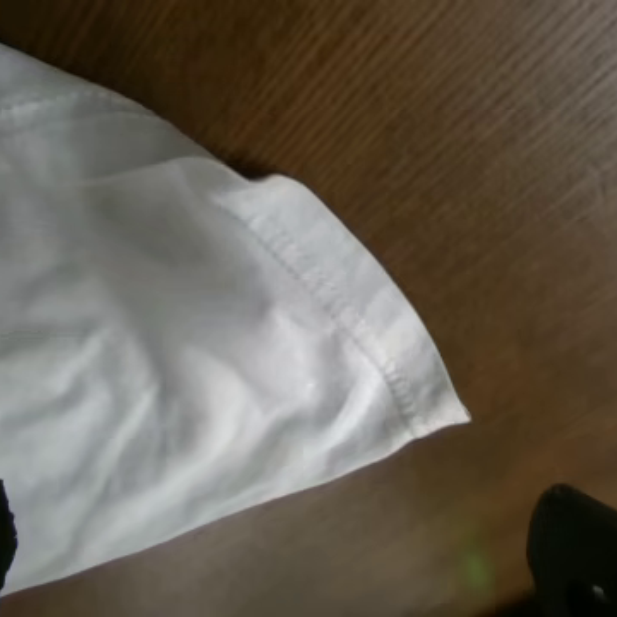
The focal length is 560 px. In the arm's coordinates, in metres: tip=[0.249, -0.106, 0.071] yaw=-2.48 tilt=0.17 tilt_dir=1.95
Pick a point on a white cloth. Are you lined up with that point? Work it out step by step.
White cloth: at (76, 317)
Going straight down, the gripper lands at: (285, 283)
Gap right in the picture ≈ -0.062 m
Gap up in the picture ≈ -0.014 m
Picture right, in the arm's axes = (cos(yaw), sin(yaw)) = (cos(-2.48), sin(-2.48)) = (-0.789, -0.614)
Picture up, in the arm's axes = (-sin(yaw), cos(yaw)) = (0.614, -0.789)
Move = gap right · picture right + gap up · picture up = -0.062 · (-0.789, -0.614) + (-0.014) · (0.614, -0.789) = (0.040, 0.049) m
Target = tip + move = (0.249, -0.106) + (0.040, 0.049) = (0.289, -0.057) m
Length of the move = √(0.040² + 0.049²) = 0.063 m
Lined up (within 0.02 m)? 0.063 ≥ 0.02, so no
